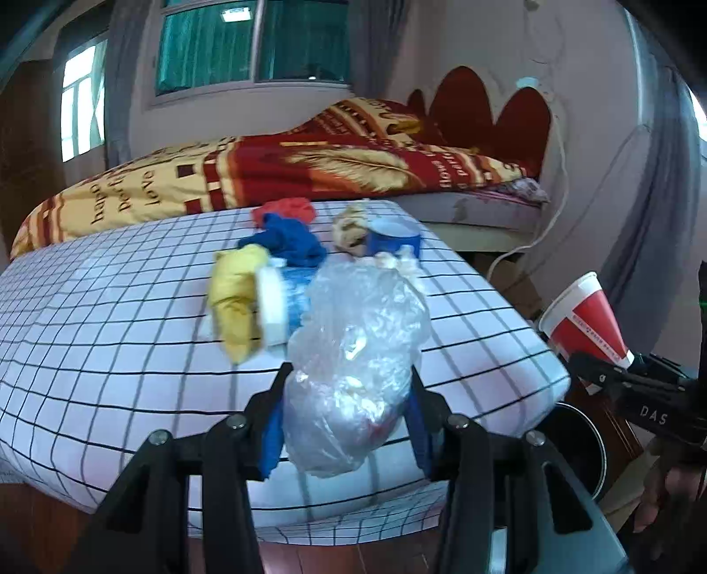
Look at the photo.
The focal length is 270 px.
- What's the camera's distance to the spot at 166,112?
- Close to 1.279 m.
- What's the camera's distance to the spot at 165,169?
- Close to 0.474 m.
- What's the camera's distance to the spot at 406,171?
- Close to 0.619 m.
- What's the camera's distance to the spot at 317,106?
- Close to 1.601 m.
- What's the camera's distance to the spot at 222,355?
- Close to 0.215 m.
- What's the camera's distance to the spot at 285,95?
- Close to 1.499 m.
